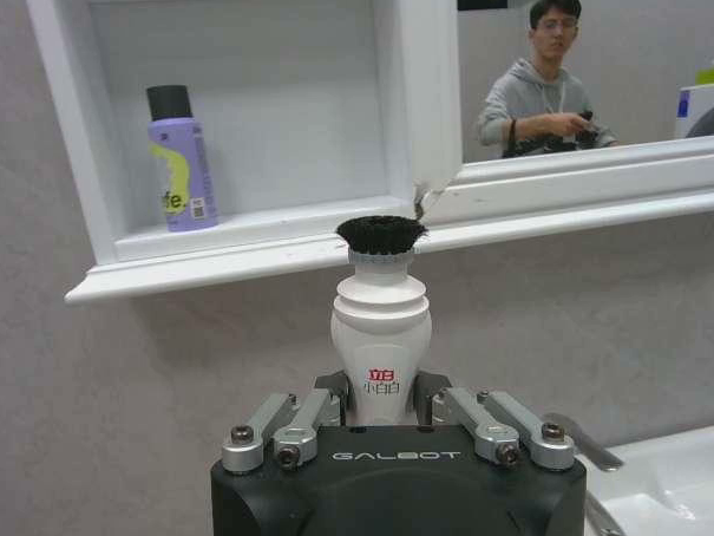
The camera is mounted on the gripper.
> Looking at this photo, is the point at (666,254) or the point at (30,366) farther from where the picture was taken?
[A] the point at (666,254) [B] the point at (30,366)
[A]
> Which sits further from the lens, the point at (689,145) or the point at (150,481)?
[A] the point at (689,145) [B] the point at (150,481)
[B]
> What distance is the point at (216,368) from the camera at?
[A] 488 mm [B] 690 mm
[A]
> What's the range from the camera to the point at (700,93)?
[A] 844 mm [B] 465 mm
[B]
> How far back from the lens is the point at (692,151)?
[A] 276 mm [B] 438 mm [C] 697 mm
[B]
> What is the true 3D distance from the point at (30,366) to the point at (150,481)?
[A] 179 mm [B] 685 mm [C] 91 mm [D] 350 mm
[A]
